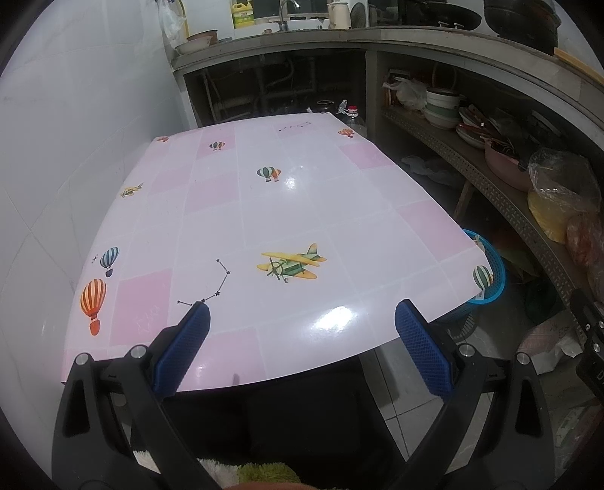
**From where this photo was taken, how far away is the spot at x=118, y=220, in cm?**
About 33.0 cm

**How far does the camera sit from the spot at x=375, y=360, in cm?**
About 53.8 cm

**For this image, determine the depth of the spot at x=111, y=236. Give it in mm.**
About 304 mm

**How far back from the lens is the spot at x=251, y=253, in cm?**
About 25.6 cm

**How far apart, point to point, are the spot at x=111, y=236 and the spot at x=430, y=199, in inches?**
About 20.4 in

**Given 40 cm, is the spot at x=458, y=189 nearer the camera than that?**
No

